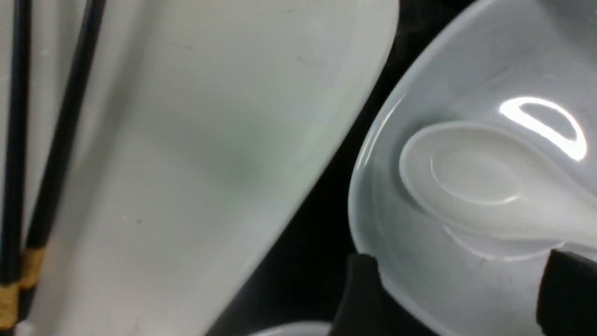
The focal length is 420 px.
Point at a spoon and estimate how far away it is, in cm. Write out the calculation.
Position in the image: (479, 178)
Edges: (491, 236), (512, 133)
Size in the image = √((512 - 491)² + (236 - 133)²) = 105 px
Actual size ≈ 4.1 cm
Distance = focal length · actual size / size in the image = 420 · 4.1 / 105 = 16.4 cm
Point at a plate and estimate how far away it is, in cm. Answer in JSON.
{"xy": [502, 75], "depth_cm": 15.0}
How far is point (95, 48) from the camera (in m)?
0.160
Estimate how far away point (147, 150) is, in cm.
16.6
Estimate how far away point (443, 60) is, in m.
0.137
